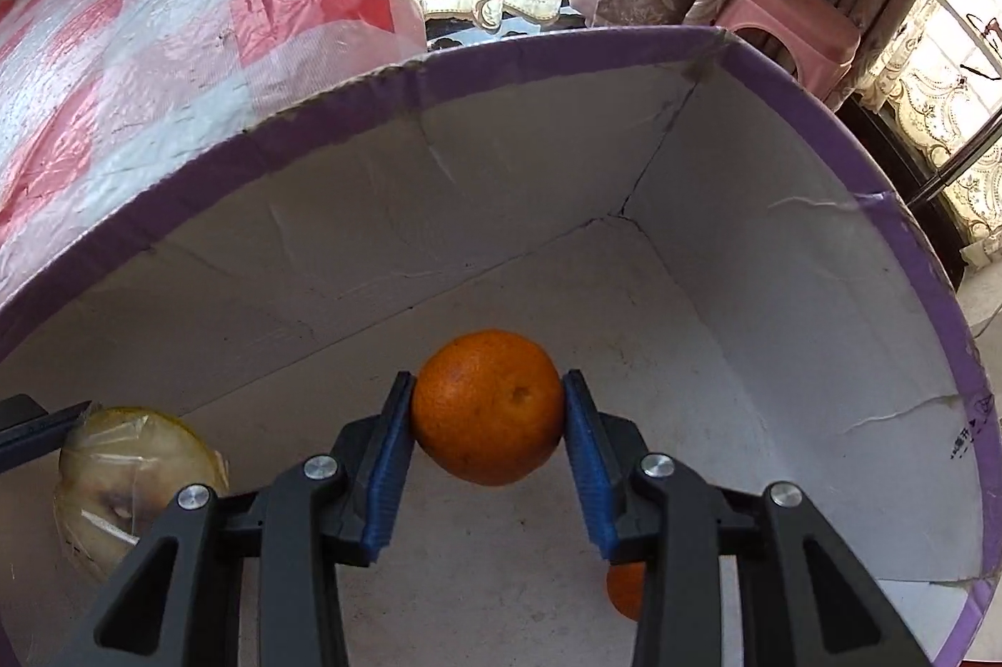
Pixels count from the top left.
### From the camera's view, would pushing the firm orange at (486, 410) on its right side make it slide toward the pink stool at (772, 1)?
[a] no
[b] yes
[a] no

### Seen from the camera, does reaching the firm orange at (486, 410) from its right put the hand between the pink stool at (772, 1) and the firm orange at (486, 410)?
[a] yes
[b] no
[a] yes

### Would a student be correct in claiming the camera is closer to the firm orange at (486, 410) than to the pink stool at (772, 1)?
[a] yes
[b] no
[a] yes

